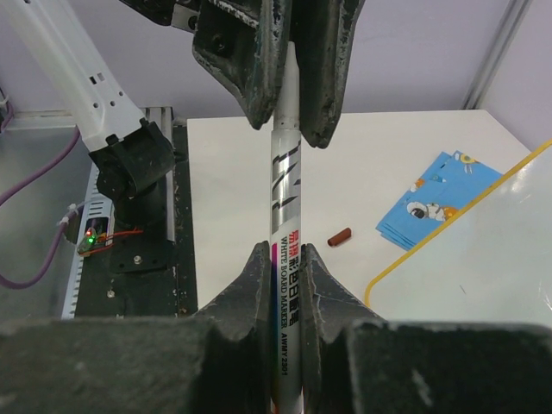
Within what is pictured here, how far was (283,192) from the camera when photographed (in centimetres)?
11.8

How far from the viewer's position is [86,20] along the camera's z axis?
637 millimetres

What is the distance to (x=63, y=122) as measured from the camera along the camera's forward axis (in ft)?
2.316

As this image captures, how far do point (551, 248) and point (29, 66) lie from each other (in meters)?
0.803

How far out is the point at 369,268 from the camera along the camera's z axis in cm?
51.5

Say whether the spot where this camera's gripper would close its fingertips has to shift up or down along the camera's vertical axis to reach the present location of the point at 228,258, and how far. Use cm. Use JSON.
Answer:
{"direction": "down", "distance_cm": 5.3}

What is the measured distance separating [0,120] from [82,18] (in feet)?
0.776

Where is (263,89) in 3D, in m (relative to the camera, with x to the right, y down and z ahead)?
(-0.003, -0.033, 0.105)

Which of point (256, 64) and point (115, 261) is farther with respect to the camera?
point (115, 261)

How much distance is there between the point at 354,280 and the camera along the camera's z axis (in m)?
0.500

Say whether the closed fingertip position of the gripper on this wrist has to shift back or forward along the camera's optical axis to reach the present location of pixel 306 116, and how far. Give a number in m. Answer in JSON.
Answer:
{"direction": "back", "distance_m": 0.034}

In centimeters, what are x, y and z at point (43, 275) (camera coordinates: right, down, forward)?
(-29.0, 8.6, 47.5)

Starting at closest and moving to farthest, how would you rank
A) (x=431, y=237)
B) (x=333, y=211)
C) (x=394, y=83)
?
(x=431, y=237) < (x=333, y=211) < (x=394, y=83)

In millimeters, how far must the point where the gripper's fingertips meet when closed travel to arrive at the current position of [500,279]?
286

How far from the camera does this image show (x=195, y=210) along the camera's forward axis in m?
0.577

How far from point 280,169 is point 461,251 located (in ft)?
1.066

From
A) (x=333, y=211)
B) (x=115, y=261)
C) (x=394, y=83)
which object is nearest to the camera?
(x=115, y=261)

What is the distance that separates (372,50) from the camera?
777 mm

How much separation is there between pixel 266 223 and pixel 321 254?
0.095m

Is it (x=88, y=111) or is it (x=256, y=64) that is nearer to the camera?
(x=256, y=64)

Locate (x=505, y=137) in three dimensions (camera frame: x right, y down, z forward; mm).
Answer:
(504, -152, 790)

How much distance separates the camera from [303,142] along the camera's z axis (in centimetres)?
72.0

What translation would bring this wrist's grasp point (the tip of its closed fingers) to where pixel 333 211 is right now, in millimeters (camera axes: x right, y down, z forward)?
(87, -10, 442)

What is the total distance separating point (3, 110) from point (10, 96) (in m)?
0.029

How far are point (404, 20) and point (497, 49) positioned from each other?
24.8cm

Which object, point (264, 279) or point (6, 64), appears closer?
point (264, 279)

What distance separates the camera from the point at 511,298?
0.329m
